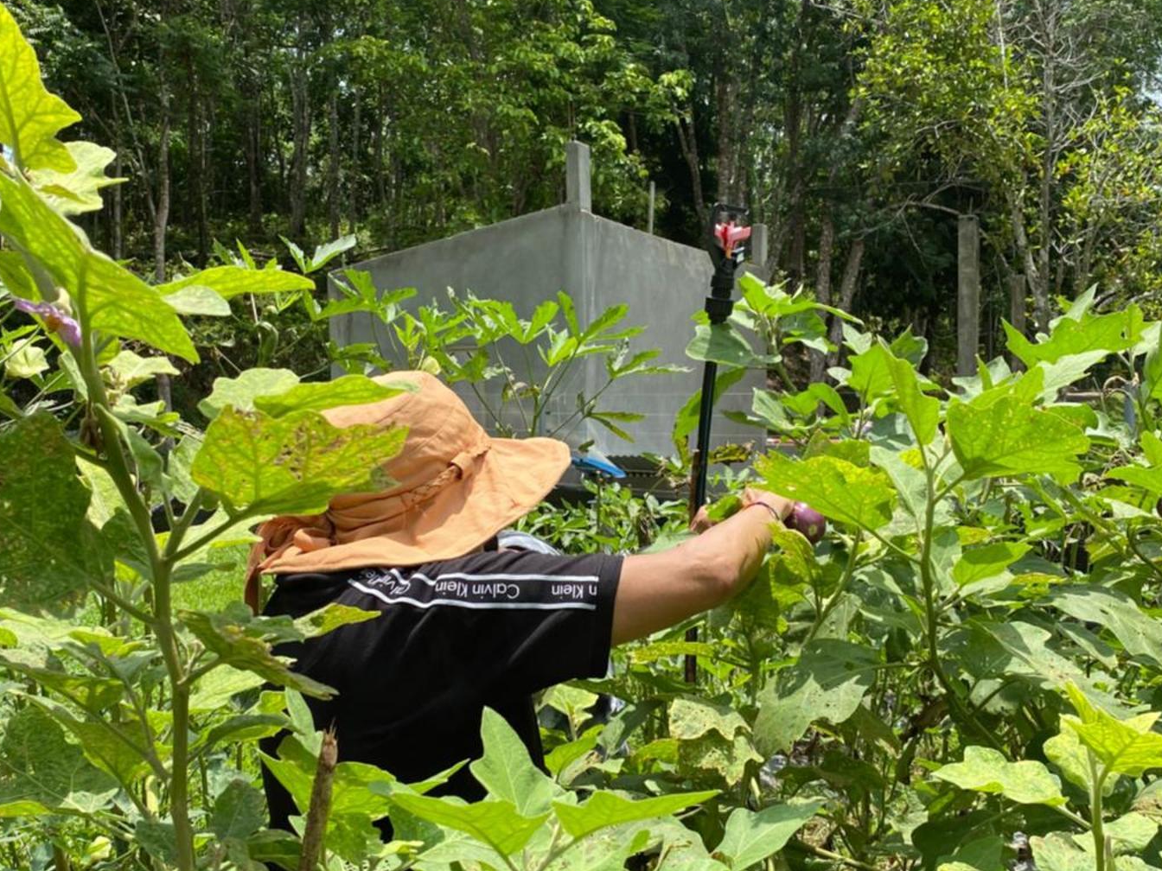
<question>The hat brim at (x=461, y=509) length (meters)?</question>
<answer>0.4</answer>
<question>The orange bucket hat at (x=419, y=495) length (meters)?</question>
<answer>0.4</answer>
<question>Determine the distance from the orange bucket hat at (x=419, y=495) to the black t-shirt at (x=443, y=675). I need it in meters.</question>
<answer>0.2</answer>
